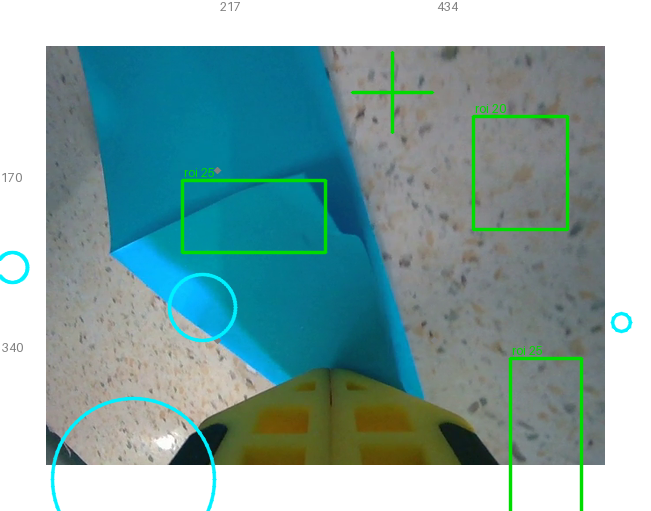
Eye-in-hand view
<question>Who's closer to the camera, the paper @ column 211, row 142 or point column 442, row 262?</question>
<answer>Point column 442, row 262</answer>
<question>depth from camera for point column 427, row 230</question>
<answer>0.079 m</answer>
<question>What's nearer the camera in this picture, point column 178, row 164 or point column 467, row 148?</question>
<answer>Point column 467, row 148</answer>
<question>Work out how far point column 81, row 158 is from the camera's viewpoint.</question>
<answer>0.158 m</answer>
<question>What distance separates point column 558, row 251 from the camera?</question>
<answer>0.066 m</answer>
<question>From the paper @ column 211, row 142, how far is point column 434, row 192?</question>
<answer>0.072 m</answer>
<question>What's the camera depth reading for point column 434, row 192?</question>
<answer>0.078 m</answer>
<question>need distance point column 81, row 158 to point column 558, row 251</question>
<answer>0.188 m</answer>
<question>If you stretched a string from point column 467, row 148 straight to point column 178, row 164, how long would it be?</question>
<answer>0.094 m</answer>
